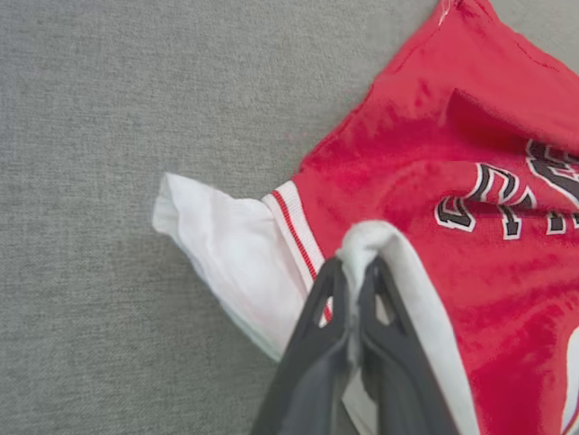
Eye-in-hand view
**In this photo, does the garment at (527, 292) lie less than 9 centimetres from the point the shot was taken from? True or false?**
False

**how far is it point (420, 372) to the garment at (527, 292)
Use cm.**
17.3 centimetres

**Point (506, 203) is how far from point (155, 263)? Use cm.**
17.4 centimetres

